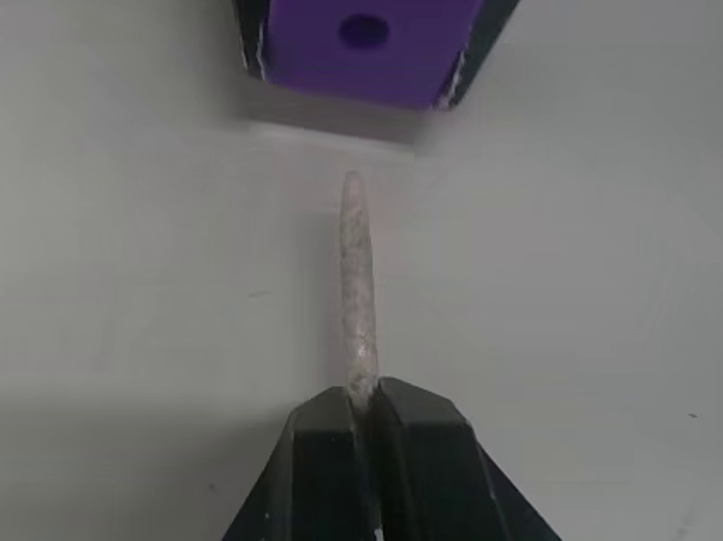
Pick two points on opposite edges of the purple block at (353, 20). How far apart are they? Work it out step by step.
Actual size ≈ 3.0 cm
Endpoints: (268, 20), (473, 20)
Size in the image = 473 - 268 = 205 px
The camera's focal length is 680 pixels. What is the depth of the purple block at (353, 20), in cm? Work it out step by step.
Distance = focal length * actual size / size in the image = 680 * 3.0 / 205 = 10.0 cm
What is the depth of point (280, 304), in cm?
11.5
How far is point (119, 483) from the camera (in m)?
0.105
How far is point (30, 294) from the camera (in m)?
0.114
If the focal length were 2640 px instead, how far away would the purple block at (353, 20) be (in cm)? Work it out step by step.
Distance = focal length * actual size / size in the image = 2640 * 3.0 / 205 = 38.6 cm
